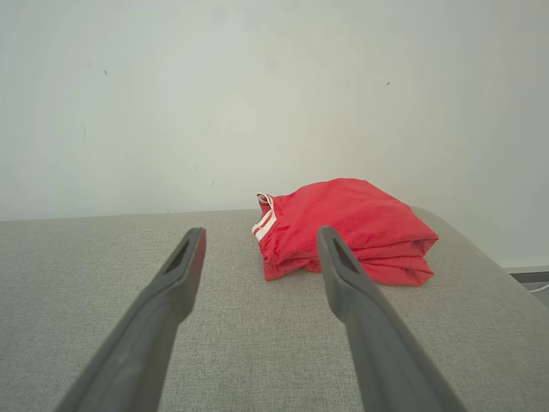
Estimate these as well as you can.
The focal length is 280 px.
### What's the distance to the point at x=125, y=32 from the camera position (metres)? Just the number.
0.504

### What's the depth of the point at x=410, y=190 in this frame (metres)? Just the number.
0.672

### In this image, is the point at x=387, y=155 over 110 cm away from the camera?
no

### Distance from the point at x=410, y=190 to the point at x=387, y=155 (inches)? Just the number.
4.3

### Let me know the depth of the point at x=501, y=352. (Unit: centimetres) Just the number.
25.8

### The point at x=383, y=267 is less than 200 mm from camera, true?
no

